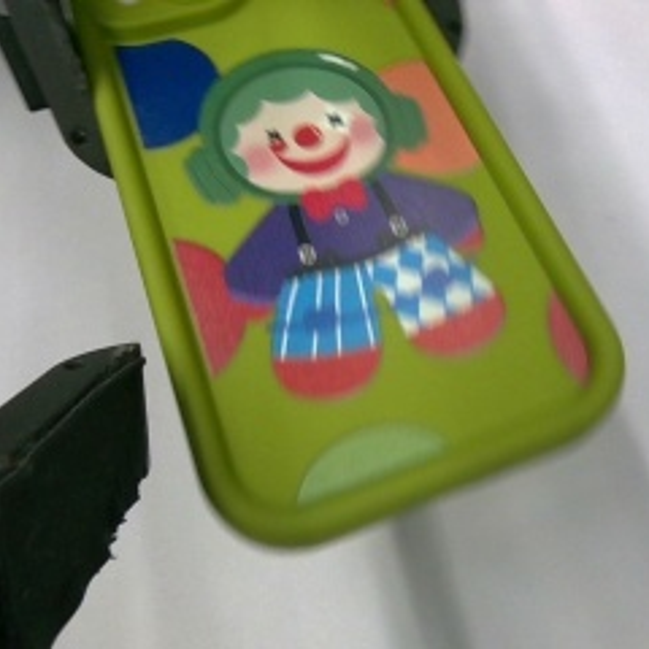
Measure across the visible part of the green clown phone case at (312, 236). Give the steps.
Real size ≈ 7.6 cm
Endpoints: (147, 285), (521, 176)
Size in pixels = √((521 - 147)² + (285 - 176)²) = 390 px
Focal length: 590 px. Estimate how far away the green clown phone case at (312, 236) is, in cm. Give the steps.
Depth = focal length × real size / size in pixels = 590 × 7.6 / 390 = 11.5 cm
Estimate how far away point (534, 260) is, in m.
0.11
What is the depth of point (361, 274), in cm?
11.2
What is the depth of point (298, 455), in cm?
10.0
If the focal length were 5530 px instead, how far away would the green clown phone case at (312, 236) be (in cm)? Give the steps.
Depth = focal length × real size / size in pixels = 5530 × 7.6 / 390 = 107.8 cm
